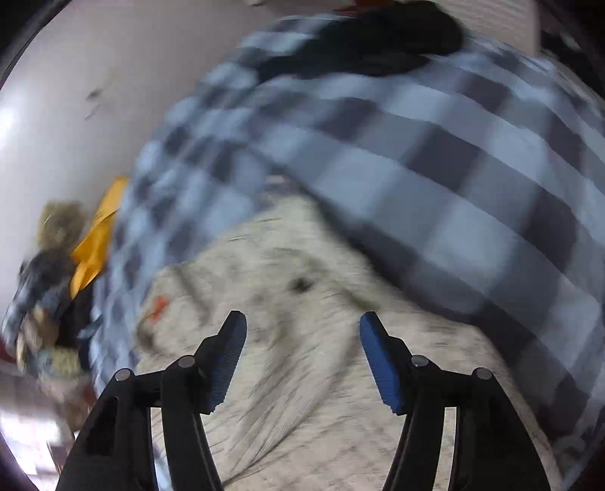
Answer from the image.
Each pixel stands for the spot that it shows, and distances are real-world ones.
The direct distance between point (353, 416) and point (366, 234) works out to 16 centimetres.
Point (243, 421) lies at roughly 20 centimetres from the camera.
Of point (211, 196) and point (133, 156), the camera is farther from point (133, 156).
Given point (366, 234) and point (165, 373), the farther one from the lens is point (366, 234).
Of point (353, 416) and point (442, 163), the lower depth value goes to point (353, 416).
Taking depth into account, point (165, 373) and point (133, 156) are 184 centimetres apart.
